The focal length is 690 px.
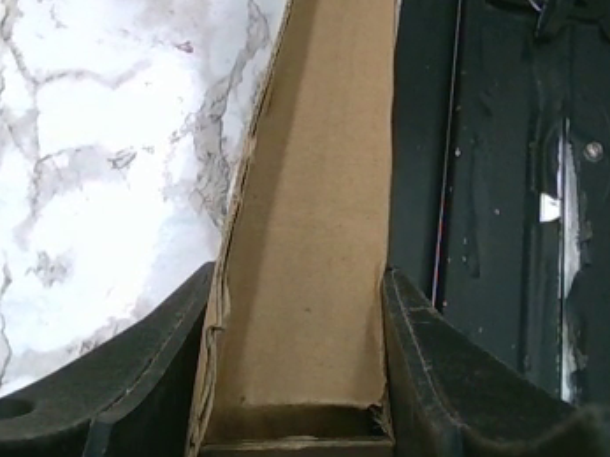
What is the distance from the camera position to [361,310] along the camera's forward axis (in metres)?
0.127

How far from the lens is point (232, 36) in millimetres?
358

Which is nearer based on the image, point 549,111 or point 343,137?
point 343,137

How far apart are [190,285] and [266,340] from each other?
0.020 metres

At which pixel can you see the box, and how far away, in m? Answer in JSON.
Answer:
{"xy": [312, 206], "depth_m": 0.145}

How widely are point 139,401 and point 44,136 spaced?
0.277 metres

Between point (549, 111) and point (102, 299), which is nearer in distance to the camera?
point (102, 299)

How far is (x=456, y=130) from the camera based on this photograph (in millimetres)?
361

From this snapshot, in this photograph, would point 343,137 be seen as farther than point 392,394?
Yes

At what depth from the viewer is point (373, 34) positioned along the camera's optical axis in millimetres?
194

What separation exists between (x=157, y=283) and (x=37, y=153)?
85 mm

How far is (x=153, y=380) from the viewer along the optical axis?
88mm

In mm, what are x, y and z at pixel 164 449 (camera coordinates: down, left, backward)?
(28, 18, -90)

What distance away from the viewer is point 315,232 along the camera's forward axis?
14.0 centimetres

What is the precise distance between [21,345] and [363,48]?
20.3 centimetres

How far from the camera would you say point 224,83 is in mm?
349

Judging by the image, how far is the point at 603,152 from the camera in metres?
0.362

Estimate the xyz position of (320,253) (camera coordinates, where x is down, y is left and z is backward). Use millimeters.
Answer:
(5, -3, -136)
